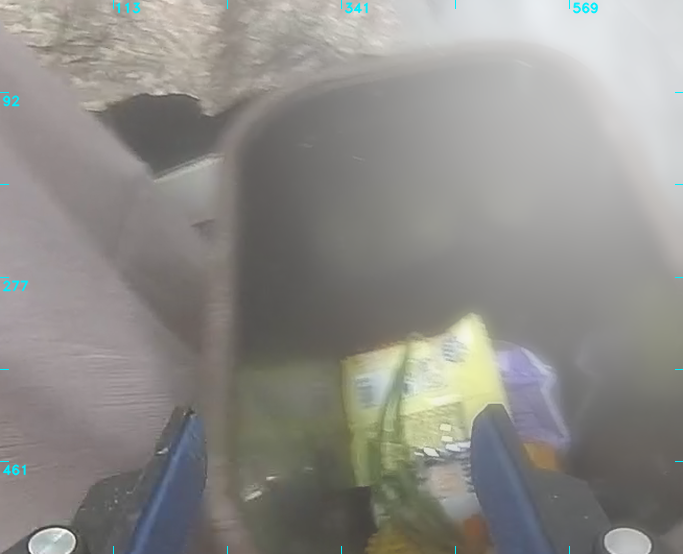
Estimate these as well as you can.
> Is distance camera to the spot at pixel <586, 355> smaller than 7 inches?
no
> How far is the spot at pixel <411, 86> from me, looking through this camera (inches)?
14.4 inches
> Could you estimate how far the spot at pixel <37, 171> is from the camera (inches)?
10.6 inches
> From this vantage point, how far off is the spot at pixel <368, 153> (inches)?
15.6 inches
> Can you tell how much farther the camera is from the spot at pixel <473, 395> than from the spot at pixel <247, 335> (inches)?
6.3 inches
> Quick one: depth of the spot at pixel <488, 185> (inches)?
16.3 inches
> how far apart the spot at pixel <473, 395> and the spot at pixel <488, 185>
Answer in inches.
5.8 inches
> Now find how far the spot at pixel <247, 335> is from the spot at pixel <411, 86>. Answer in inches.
7.1 inches
